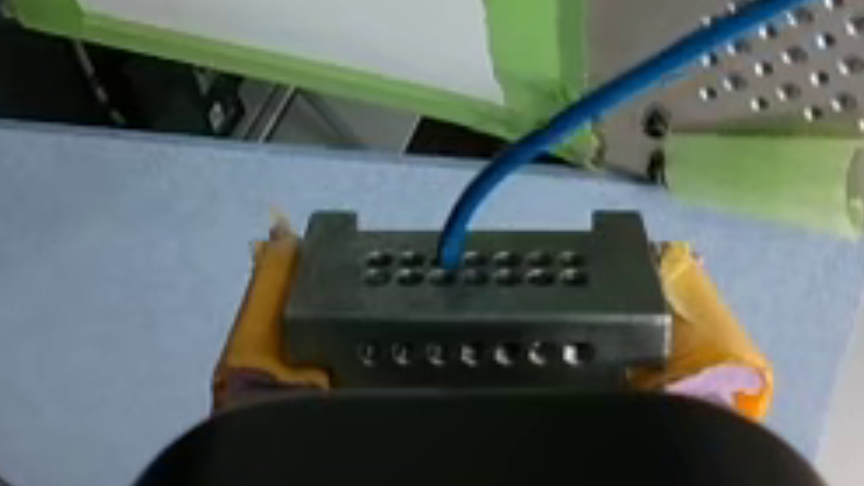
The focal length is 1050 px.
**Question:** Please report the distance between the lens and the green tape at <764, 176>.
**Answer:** Along the camera's viewing axis, the green tape at <764, 176> is 0.432 metres out.

